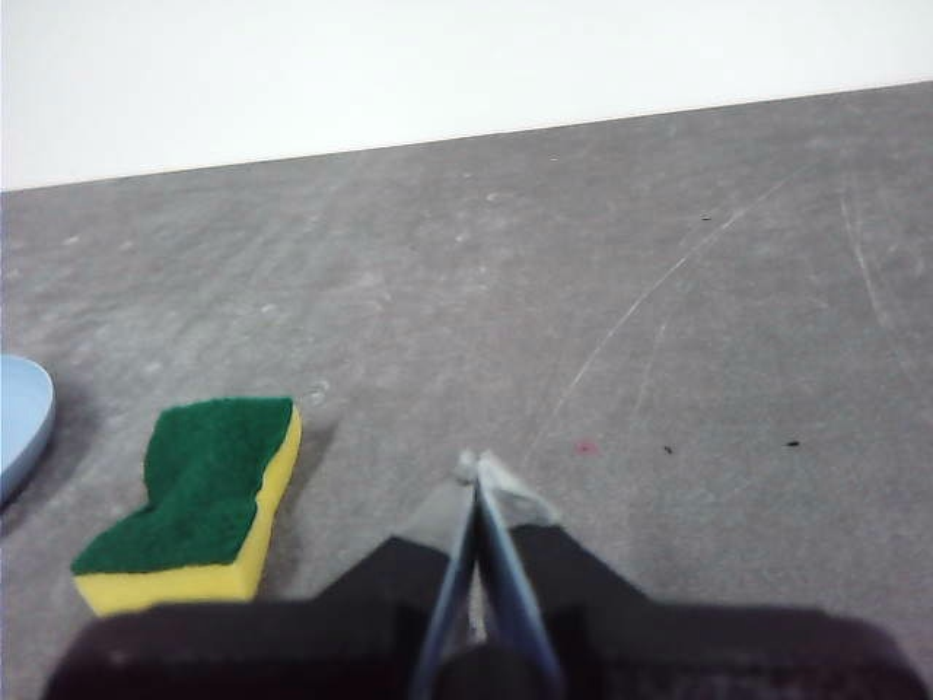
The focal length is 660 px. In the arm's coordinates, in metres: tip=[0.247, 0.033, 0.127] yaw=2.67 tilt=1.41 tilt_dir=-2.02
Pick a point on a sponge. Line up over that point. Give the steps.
Sponge: pixel (198, 503)
Going straight down, the gripper lands: below the picture
Gap right in the picture ≈ -0.125 m
Gap up in the picture ≈ 0.099 m
Picture right, in the arm's axes = (cos(yaw), sin(yaw)) = (cos(2.67), sin(2.67)) = (-0.891, 0.454)
Picture up, in the arm's axes = (-sin(yaw), cos(yaw)) = (-0.454, -0.891)
Move = gap right × picture right + gap up × picture up = -0.125 × (-0.891, 0.454) + 0.099 × (-0.454, -0.891) = (0.066, -0.145) m
Target = tip + move = (0.247, 0.033) + (0.066, -0.145) = (0.313, -0.112) m
Length of the move = √(0.066² + (-0.145)²) = 0.159 m
Already lined up (within 0.02 m)? 0.159 ≥ 0.02, so no
